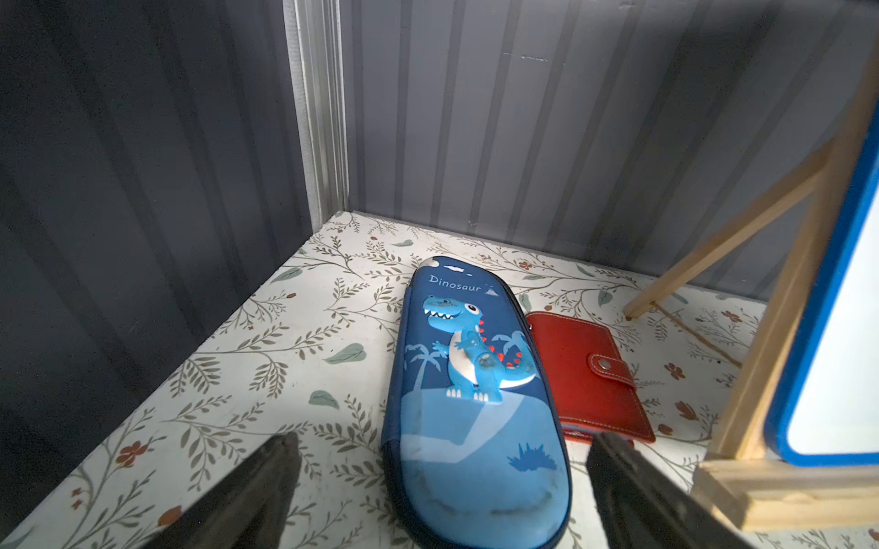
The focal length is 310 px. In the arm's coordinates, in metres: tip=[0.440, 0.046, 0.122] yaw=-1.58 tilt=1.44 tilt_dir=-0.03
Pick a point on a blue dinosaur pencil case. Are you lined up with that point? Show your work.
Blue dinosaur pencil case: pixel (474, 380)
Going straight down, the gripper lands: below the picture
Gap right in the picture ≈ 0.030 m
Gap up in the picture ≈ 0.079 m
Picture right, in the arm's axes = (cos(yaw), sin(yaw)) = (cos(-1.58), sin(-1.58)) = (-0.009, -1.000)
Picture up, in the arm's axes = (-sin(yaw), cos(yaw)) = (1.000, -0.009)
Move = gap right · picture right + gap up · picture up = 0.030 · (-0.009, -1.000) + 0.079 · (1.000, -0.009) = (0.079, -0.031) m
Target = tip + move = (0.440, 0.046) + (0.079, -0.031) = (0.519, 0.015) m
Length of the move = √(0.079² + (-0.031)²) = 0.085 m
Lined up (within 0.02 m)? 0.085 ≥ 0.02, so no
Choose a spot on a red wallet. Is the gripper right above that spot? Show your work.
Red wallet: pixel (587, 376)
Going straight down, the gripper lands: below the picture
Gap right in the picture ≈ 0.124 m
Gap up in the picture ≈ 0.104 m
Picture right, in the arm's axes = (cos(yaw), sin(yaw)) = (cos(-1.58), sin(-1.58)) = (-0.009, -1.000)
Picture up, in the arm's axes = (-sin(yaw), cos(yaw)) = (1.000, -0.009)
Move = gap right · picture right + gap up · picture up = 0.124 · (-0.009, -1.000) + 0.104 · (1.000, -0.009) = (0.103, -0.125) m
Target = tip + move = (0.440, 0.046) + (0.103, -0.125) = (0.543, -0.079) m
Length of the move = √(0.103² + (-0.125)²) = 0.162 m
Lined up (within 0.02 m)? 0.162 ≥ 0.02, so no
